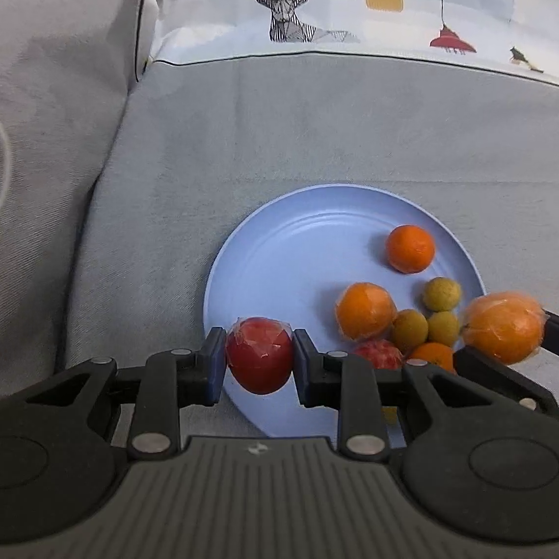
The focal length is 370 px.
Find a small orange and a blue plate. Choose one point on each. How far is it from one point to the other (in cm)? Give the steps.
Small orange: pixel (410, 249), depth ≈ 24.0 cm
Blue plate: pixel (271, 235), depth ≈ 26.6 cm
Gap in the image plane ≈ 9.7 cm
Depth gap = 26.6 - 24.0 = 2.6 cm
Total distance = sqrt(gap in the image plane^2 + depth gap^2) = sqrt(9.7^2 + 2.6^2) = 10.0 cm
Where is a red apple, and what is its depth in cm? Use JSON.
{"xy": [260, 356], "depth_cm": 12.8}
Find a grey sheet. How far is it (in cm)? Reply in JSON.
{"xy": [369, 127], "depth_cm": 34.5}
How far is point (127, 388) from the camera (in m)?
0.090
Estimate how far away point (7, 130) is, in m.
0.175
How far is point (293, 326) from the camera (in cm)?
23.8
